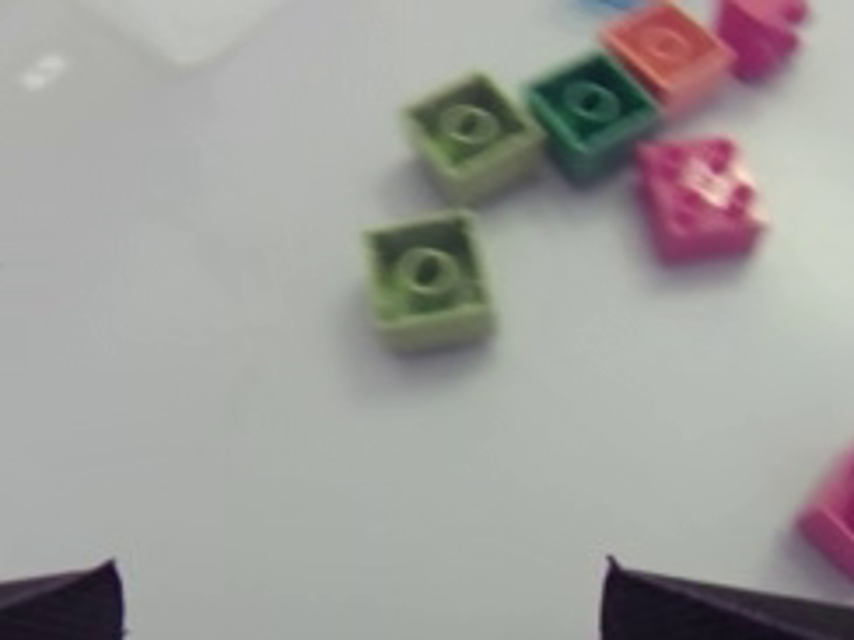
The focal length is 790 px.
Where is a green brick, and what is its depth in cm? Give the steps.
Pixel: (428, 264)
Opposite edges: (416, 222), (438, 346)
Size in pixels = sqrt((438 - 416)^2 + (346 - 222)^2) = 126 px
Real size: about 3.6 cm
Distance = focal length * real size / size in pixels = 790 * 3.6 / 126 = 22.6 cm
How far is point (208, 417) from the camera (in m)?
0.237
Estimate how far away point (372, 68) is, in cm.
27.1
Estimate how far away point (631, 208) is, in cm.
23.2
